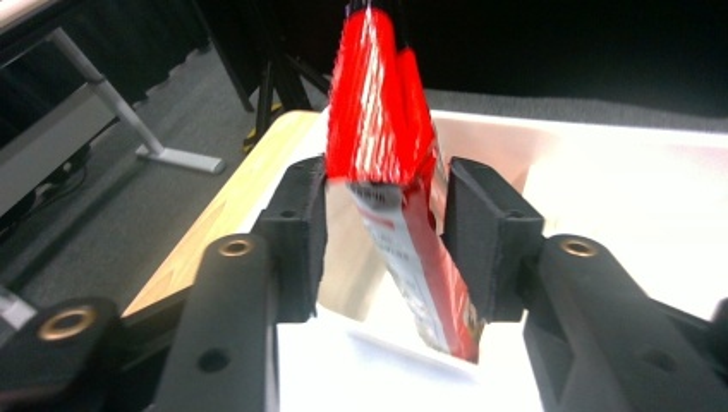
What's the distance from my viewpoint to the bin at pixel <601, 181>, in cm?
approximately 23.4 cm
Which sits in front relative to the camera, the packet at pixel <385, 162> or point <709, 172>?
the packet at pixel <385, 162>
Tell me the distance from the camera to point <134, 371>. Measure in cm.
approximately 6.6 cm
Which is at less depth: point <97, 244> or point <98, 138>?
point <97, 244>
Distance of point <342, 251> from the lens, in cm?
approximately 26.7 cm
